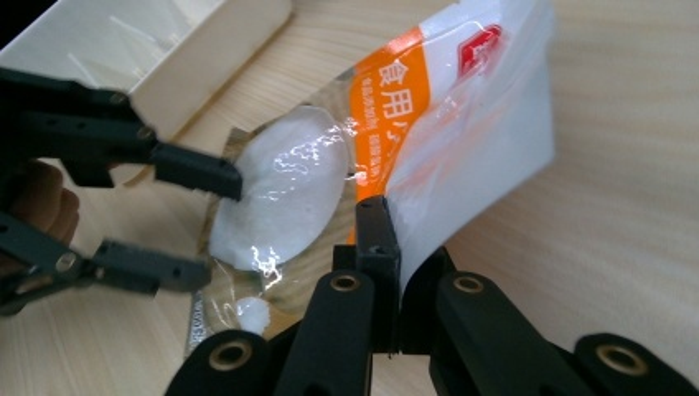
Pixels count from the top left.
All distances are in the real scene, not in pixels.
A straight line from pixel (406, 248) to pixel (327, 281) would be 2.1 cm long.
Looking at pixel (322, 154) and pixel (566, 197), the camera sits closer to pixel (566, 197).
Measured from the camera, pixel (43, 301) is 25.9 cm away.
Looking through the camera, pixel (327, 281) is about 7.2 cm away.
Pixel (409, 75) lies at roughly 15.2 cm from the camera.
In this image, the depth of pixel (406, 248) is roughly 8.3 cm.
